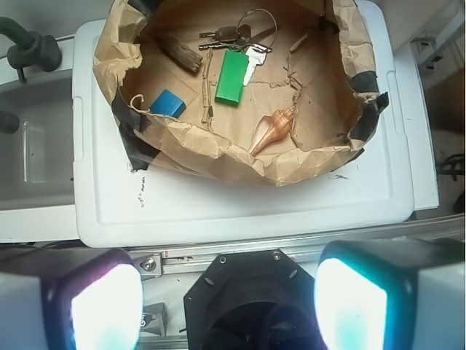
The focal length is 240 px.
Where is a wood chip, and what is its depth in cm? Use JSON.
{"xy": [180, 52], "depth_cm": 29.1}
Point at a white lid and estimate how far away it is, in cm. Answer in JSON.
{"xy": [241, 203], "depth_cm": 28.7}
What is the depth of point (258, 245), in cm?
28.4
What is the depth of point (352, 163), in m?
0.288
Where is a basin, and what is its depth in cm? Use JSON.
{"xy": [36, 153], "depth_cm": 30.0}
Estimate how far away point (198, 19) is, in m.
0.301
